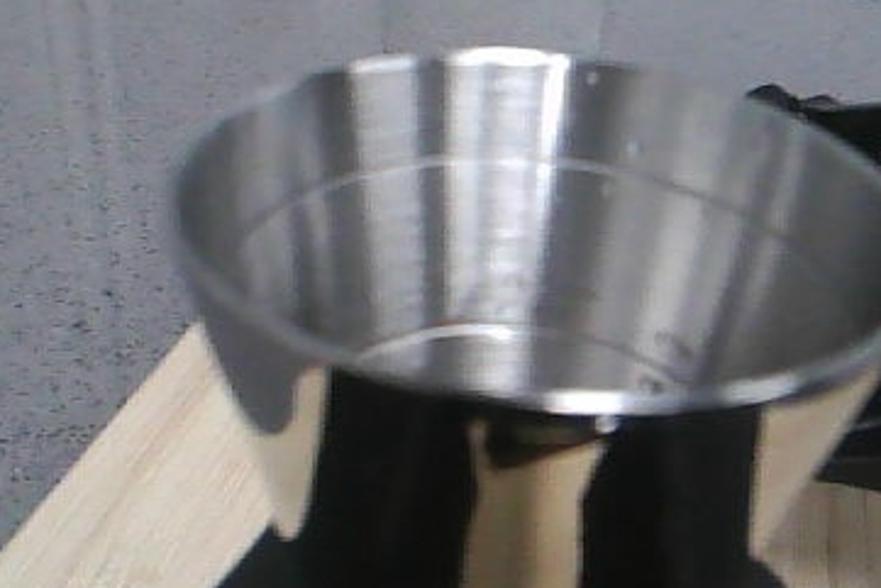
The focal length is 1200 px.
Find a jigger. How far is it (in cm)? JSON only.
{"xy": [550, 315], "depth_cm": 12.1}
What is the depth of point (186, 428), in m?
0.298
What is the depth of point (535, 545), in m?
0.069
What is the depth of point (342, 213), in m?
0.107
